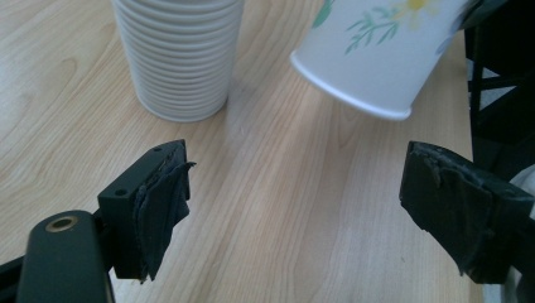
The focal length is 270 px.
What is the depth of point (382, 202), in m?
0.208
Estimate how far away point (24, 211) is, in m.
0.153
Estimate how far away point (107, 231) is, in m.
0.063
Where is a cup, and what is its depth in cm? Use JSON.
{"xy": [179, 33], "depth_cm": 13.9}
